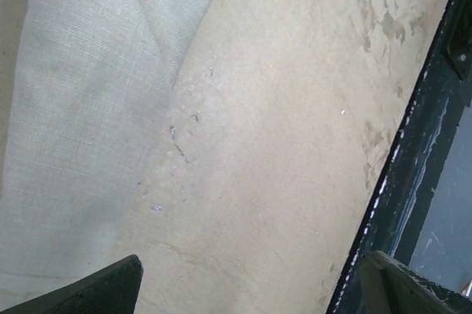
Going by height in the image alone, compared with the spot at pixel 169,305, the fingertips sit higher.
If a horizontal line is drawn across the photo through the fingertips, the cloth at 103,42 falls above it.
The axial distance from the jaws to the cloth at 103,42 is 4.1 in.
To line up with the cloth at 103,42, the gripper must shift left.
